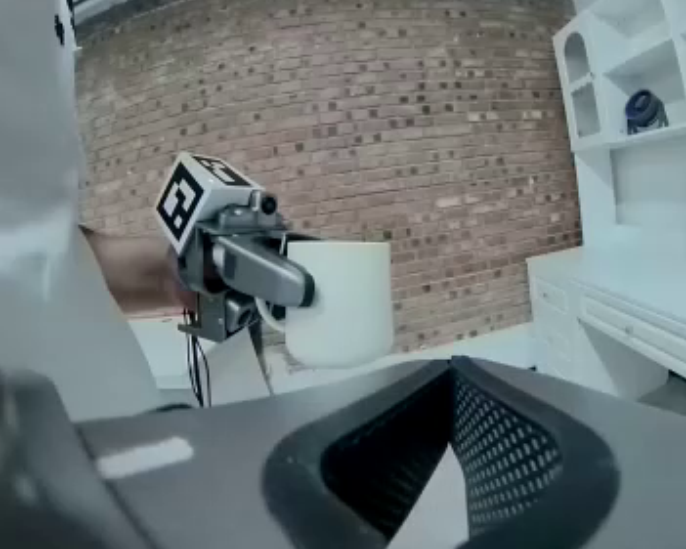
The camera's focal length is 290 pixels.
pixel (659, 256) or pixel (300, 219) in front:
pixel (659, 256)
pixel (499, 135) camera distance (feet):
4.0
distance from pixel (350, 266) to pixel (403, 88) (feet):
4.5
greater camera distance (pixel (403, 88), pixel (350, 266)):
pixel (403, 88)
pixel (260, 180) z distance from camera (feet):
4.6
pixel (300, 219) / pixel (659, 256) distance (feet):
5.3
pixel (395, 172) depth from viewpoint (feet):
4.4
